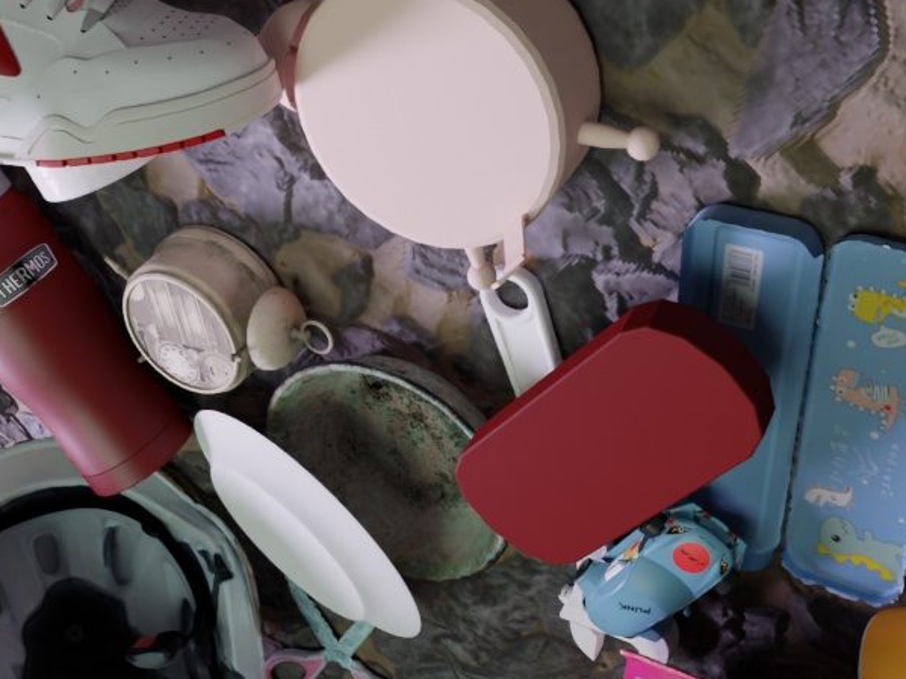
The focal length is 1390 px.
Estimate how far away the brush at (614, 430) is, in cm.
66.9
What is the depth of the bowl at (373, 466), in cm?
79.3
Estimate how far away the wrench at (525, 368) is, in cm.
75.6
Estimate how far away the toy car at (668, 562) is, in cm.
73.5
